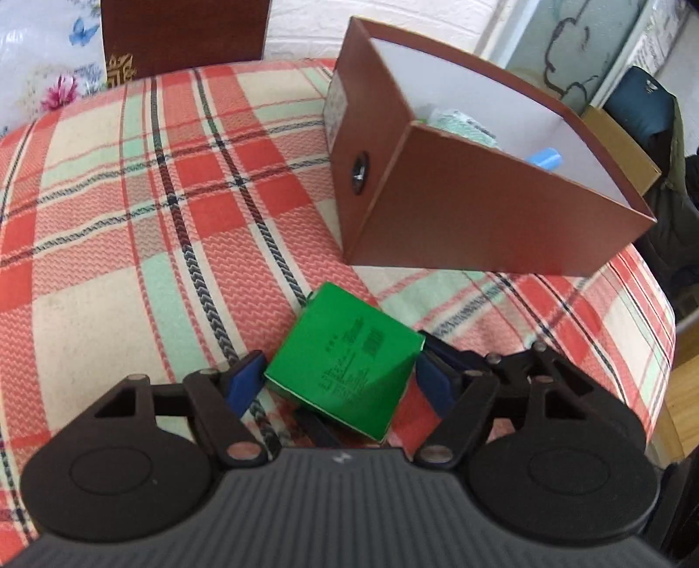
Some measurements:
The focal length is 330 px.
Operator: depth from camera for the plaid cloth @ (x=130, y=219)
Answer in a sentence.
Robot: In this image, the depth of the plaid cloth @ (x=130, y=219) is roughly 17.9 cm.
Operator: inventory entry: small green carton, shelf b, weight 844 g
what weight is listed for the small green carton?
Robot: 844 g
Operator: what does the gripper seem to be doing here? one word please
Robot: grasping
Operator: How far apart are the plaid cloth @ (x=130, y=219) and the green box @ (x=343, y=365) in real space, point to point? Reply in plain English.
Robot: Straight-line distance, the plaid cloth @ (x=130, y=219) to the green box @ (x=343, y=365): 16.3 cm.
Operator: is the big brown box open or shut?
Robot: open at the top
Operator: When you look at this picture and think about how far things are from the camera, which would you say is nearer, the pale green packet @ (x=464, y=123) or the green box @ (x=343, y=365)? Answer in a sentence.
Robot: Depth-wise, of the pale green packet @ (x=464, y=123) and the green box @ (x=343, y=365), the nearer is the green box.
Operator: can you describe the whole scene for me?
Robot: a black gripper is around a small green box on a table with a red, cream and green plaid cloth. behind it is a bigger brown box with a few things inside, and a white brick wall is partly visible at the back.
